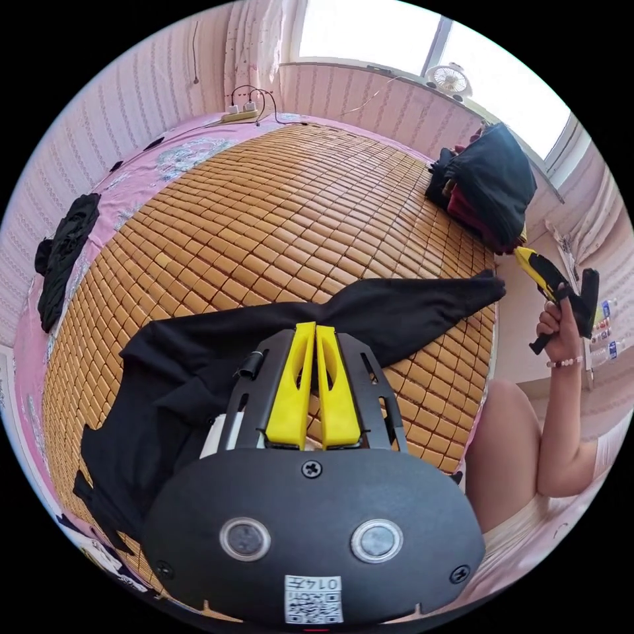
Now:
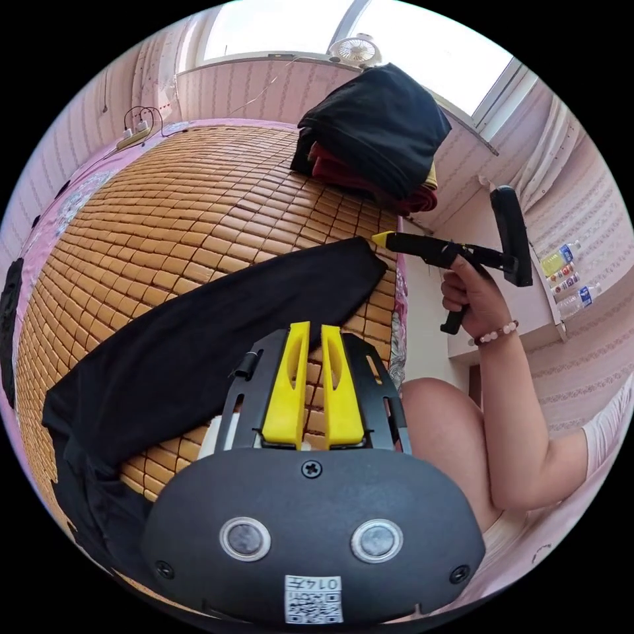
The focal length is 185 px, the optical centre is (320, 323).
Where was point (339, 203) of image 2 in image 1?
[460, 235]
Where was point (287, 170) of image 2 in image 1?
[425, 198]
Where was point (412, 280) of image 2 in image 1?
hidden
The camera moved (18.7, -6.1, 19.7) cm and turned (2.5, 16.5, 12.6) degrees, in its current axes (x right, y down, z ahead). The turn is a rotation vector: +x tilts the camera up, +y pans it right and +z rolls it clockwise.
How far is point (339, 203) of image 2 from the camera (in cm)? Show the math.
Same point in image 1: (460, 235)
Lens distortion: too large to triangulate
Depth by eye ≈ 36.4 cm
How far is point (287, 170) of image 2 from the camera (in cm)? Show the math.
Same point in image 1: (425, 198)
Lens distortion: too large to triangulate
Depth by eye ≈ 37.1 cm
